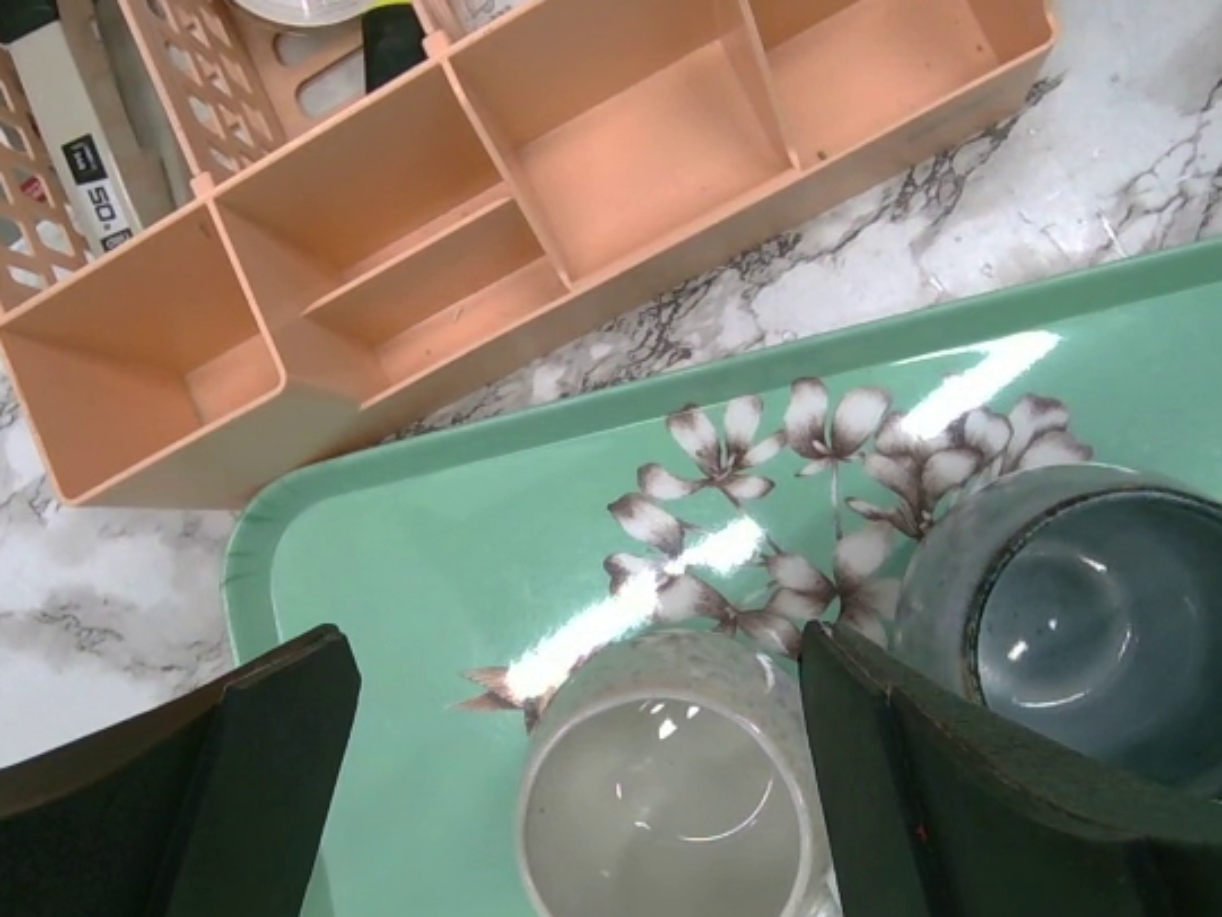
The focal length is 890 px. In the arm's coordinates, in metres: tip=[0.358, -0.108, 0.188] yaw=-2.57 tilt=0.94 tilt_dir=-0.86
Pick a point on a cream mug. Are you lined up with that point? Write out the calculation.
Cream mug: pixel (671, 848)
Where the gripper would land if it went straight down: (687, 610)
Gap right in the image ≈ -0.005 m
Gap up in the image ≈ -0.081 m
Image right, in the arm's axes = (cos(yaw), sin(yaw)) = (cos(-2.57), sin(-2.57)) = (-0.841, -0.541)
Image up, in the arm's axes = (-sin(yaw), cos(yaw)) = (0.541, -0.841)
Move = gap right · image right + gap up · image up = -0.005 · (-0.841, -0.541) + (-0.081) · (0.541, -0.841) = (-0.040, 0.071) m
Goal = tip + move = (0.358, -0.108) + (-0.040, 0.071) = (0.318, -0.037) m
Length of the move = √((-0.040)² + 0.071²) = 0.081 m
Lined up (within 0.02 m)? 0.081 ≥ 0.02, so no
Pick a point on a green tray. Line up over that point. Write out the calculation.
Green tray: pixel (470, 554)
Where the gripper would land if it went straight down: (687, 610)
Gap right in the image ≈ -0.080 m
Gap up in the image ≈ 0.020 m
Image right, in the arm's axes = (cos(yaw), sin(yaw)) = (cos(-2.57), sin(-2.57)) = (-0.841, -0.541)
Image up, in the arm's axes = (-sin(yaw), cos(yaw)) = (0.541, -0.841)
Move = gap right · image right + gap up · image up = -0.080 · (-0.841, -0.541) + 0.020 · (0.541, -0.841) = (0.078, 0.026) m
Goal = tip + move = (0.358, -0.108) + (0.078, 0.026) = (0.436, -0.082) m
Length of the move = √(0.078² + 0.026²) = 0.082 m
Lined up to begin with (within 0.02 m)? 0.082 ≥ 0.02, so no
